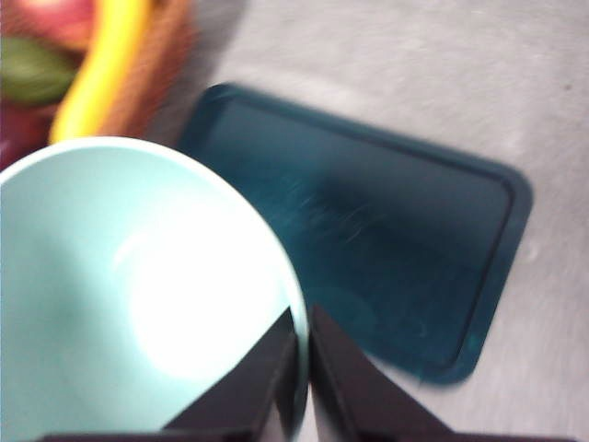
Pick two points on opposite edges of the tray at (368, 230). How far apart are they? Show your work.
Physical span ≈ 14.2 cm
Opposite edges: (309, 305), (372, 127)
Span in pixels = √((372 − 309)² + (305 − 127)²) = 189 px
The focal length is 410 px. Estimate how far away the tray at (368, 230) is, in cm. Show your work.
Depth = focal length × physical span / span in pixels = 410 × 14.2 / 189 = 30.8 cm
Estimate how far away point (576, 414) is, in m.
0.25
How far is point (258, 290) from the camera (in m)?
0.15
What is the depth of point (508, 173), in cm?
28.6
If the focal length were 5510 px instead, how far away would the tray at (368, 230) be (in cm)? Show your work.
Depth = focal length × physical span / span in pixels = 5510 × 14.2 / 189 = 414.0 cm
